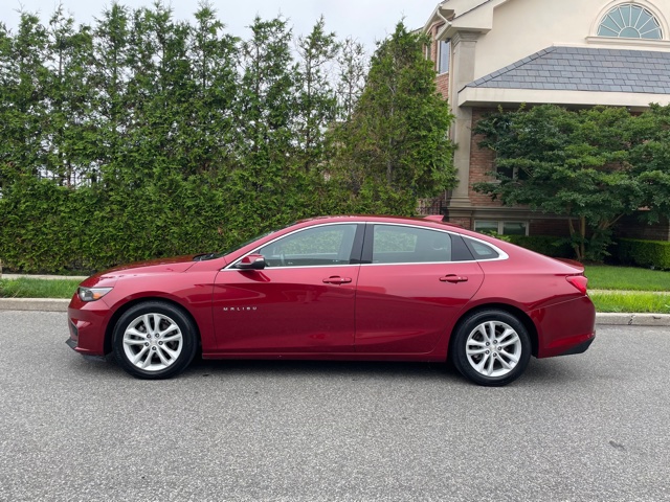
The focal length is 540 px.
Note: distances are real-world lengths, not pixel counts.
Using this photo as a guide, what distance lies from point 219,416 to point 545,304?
2.93 metres

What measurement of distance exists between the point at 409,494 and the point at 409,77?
940 centimetres

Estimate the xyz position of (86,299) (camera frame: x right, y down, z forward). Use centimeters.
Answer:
(-224, 44, 490)

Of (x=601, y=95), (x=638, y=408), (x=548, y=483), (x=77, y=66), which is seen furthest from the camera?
(x=601, y=95)

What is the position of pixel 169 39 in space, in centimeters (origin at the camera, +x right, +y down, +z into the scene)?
(-321, -410, 1052)

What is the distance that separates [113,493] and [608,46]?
1855cm

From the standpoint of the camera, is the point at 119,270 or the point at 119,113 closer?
the point at 119,270

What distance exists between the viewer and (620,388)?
4.90m

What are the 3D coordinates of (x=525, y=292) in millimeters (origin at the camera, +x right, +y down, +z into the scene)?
(1681, 366, 4812)

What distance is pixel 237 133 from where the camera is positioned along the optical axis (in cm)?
1057

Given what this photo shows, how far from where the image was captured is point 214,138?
34.4 ft

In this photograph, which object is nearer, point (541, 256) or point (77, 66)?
point (541, 256)

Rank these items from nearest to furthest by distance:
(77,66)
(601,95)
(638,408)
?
1. (638,408)
2. (77,66)
3. (601,95)

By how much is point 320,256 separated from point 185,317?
132 centimetres

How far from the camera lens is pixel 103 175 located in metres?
10.5

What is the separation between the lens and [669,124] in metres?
13.8

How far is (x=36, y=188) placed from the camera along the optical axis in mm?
10547

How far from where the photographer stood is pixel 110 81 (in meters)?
10.6

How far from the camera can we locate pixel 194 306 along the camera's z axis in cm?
479

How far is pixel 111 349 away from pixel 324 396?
201cm

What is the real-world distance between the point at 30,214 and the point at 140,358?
7.34m

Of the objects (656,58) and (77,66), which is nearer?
(77,66)

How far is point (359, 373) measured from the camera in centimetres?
520
